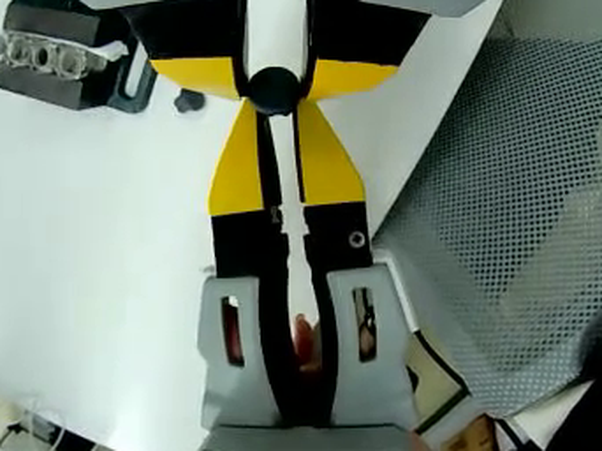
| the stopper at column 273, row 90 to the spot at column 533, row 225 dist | 7.0 inches |
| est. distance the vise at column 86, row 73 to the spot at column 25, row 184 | 5.6 inches |
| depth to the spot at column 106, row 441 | 17.5 inches |
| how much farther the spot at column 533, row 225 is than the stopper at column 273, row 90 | 3.1 inches |
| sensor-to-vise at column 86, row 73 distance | 7.3 inches |
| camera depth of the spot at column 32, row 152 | 9.6 inches |
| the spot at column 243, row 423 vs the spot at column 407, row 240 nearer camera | the spot at column 243, row 423 |
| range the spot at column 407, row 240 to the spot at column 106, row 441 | 20.5 inches |
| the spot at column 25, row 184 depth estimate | 10.1 inches |
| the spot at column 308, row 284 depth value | 11.7 inches |
